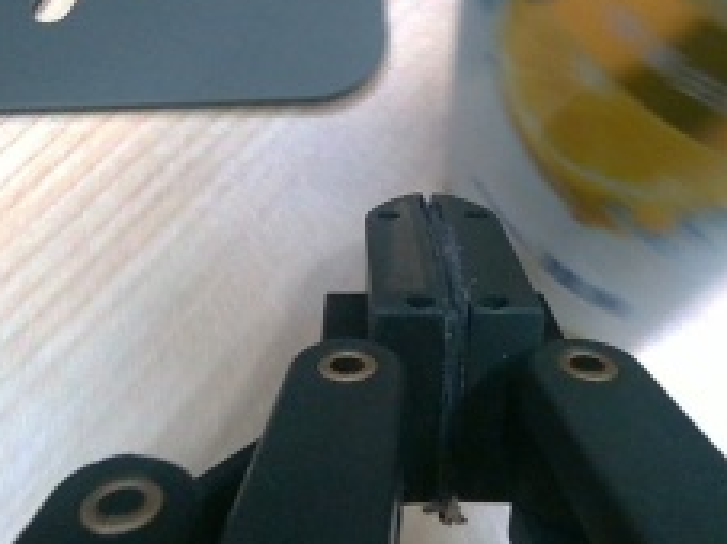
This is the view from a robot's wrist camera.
[request] what is distance of point (136, 280) to the camera
[m] Tell me briefly.
[reply] 0.121 m or so.
[request] Work out how far point (533, 513) is from the camera's viewpoint. [m] Tell me briefly.
[reply] 0.074 m or so.
[request] Pick the nearer of point (116, 267) and point (514, 315). Tell me briefly.
[reply] Point (514, 315) is in front.
[request] Determine the distance from point (469, 299) to point (401, 318). [m] Tell me briefly.
[reply] Just about 0.008 m.
[request] what is distance of point (469, 299) to the camera
[m] Tell me briefly.
[reply] I'd say 0.076 m.
[request] Point (517, 462) — depth? [m] Tell me briefly.
[reply] Looks like 0.077 m.
[request] If you stretched a string from point (136, 280) straight to point (533, 513), how long would it be? [m] Tell me briefly.
[reply] I'd say 0.077 m.
[request] how far away is point (401, 318) from the camera in this shot
[m] Tell me briefly.
[reply] Close to 0.074 m.
